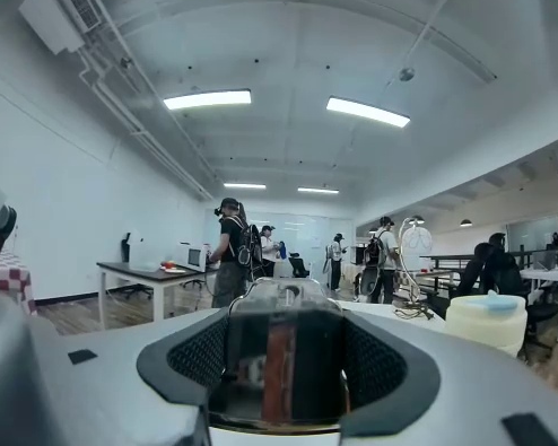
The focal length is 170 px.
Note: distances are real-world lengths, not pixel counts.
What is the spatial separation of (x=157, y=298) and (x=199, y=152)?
3.348 metres

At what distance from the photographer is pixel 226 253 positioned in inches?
62.97

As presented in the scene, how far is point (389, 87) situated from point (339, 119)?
44.99 inches

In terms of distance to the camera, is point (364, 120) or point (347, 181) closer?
point (364, 120)

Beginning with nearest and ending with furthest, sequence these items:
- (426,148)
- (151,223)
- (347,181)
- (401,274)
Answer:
1. (401,274)
2. (426,148)
3. (151,223)
4. (347,181)

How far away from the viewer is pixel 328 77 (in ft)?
6.869

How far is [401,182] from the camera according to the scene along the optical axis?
341.0cm

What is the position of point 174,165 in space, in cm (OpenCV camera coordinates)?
(-236.4, -129.6, 338.4)

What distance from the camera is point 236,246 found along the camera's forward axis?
1.601 m

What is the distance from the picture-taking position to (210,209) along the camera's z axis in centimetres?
561.5

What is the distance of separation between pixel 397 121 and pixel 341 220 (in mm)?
4045

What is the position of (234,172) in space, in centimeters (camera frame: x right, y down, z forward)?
(-150.9, -171.1, 547.8)

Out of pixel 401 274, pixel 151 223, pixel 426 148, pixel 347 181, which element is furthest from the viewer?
pixel 347 181

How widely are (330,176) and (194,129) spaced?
164.29 inches

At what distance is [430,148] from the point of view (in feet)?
8.034

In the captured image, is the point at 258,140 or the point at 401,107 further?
the point at 258,140

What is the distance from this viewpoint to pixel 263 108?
2913 mm

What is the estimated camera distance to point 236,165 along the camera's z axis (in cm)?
498.2

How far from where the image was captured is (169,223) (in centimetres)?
394.6

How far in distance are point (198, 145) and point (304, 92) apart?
3.108m

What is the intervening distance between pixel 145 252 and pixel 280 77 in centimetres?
298.8

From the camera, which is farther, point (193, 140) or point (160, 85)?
point (193, 140)

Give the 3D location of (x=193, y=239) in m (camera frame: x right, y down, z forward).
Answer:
(-2.704, 0.536, 5.042)
